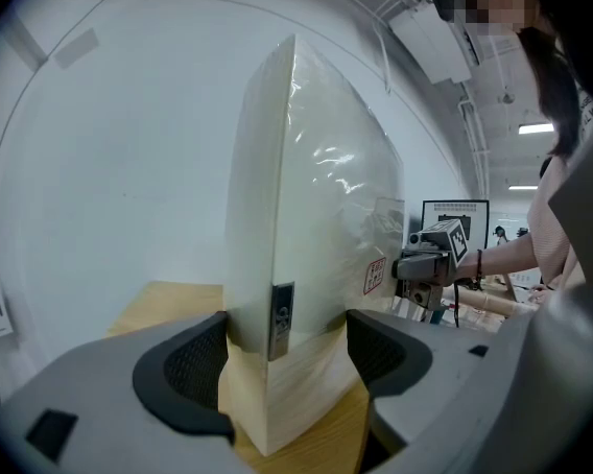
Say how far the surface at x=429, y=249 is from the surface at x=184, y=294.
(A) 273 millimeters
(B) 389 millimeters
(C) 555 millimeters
(C) 555 millimeters

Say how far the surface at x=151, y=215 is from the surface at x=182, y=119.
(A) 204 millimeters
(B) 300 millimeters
(B) 300 millimeters

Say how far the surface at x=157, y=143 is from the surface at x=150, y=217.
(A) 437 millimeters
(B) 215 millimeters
(B) 215 millimeters

